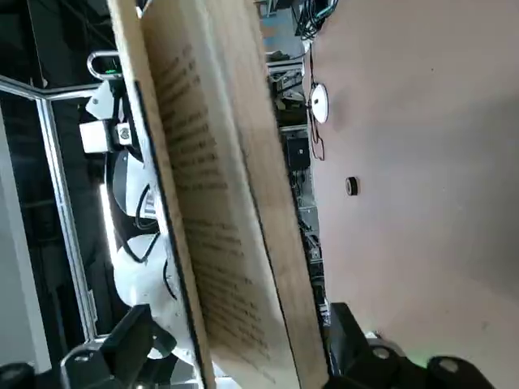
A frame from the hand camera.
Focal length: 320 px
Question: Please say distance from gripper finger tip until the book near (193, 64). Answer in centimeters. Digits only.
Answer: 11.2

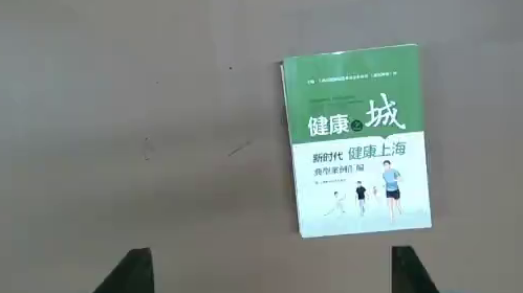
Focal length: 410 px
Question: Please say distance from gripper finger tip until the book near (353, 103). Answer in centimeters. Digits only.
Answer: 38.0

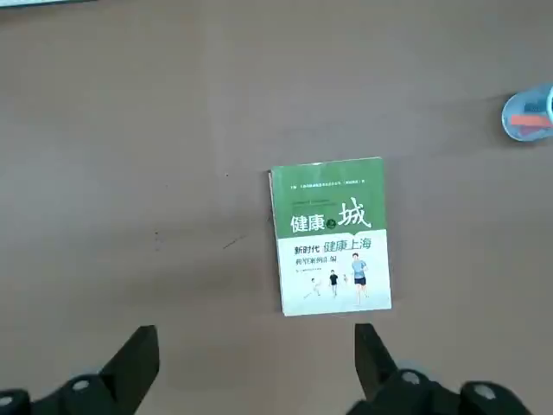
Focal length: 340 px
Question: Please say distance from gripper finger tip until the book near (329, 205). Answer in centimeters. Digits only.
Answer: 38.2

